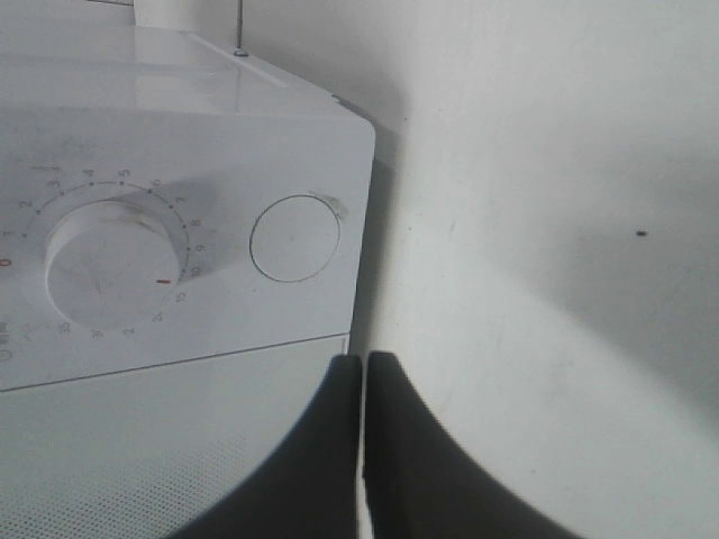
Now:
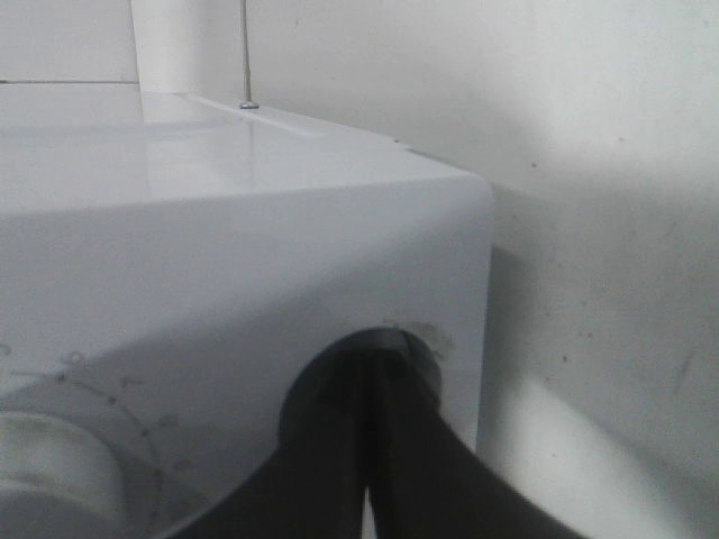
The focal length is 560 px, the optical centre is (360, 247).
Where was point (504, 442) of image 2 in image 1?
[379, 283]
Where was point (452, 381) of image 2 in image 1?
[345, 232]
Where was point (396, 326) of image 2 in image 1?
[316, 195]
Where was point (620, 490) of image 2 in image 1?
[424, 294]
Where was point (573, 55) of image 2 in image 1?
[427, 60]
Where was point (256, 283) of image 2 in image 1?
[245, 160]
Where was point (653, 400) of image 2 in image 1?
[440, 244]
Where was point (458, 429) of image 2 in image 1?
[348, 262]
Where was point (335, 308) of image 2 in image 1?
[284, 180]
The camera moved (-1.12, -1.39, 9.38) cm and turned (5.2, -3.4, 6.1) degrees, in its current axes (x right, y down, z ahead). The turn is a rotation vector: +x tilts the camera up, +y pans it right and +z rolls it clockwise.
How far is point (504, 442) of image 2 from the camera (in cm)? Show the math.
In image 1: (379, 283)
Lens distortion: small
With the camera's turn undone = (379, 283) rotated by (-5.2, 3.4, -6.1) degrees = (419, 331)
Shift in y = 331 − 442 = -111 px
Pixels from centre = 331 − 247 = 84 px
Depth = (focal length × move down − pixels from centre × move ahead) ÷ shift = (560 × (-1.39) − 84 × 9.38) ÷ (-111) = (-778.4 − 787.92) ÷ (-111) = -1566.32 ÷ (-111) = 14.1 cm
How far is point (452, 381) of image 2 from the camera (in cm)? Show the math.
In image 1: (345, 232)
Lens distortion: small
With the camera's turn undone = (345, 232) rotated by (-5.2, 3.4, -6.1) degrees = (379, 283)
Shift in y = 283 − 381 = -98 px
Pixels from centre = 283 − 247 = 36 px
Depth = (focal length × move down − pixels from centre × move ahead) ÷ shift = (560 × (-1.39) − 36 × 9.38) ÷ (-98) = (-778.4 − 337.68) ÷ (-98) = -1116.08 ÷ (-98) = 11.4 cm
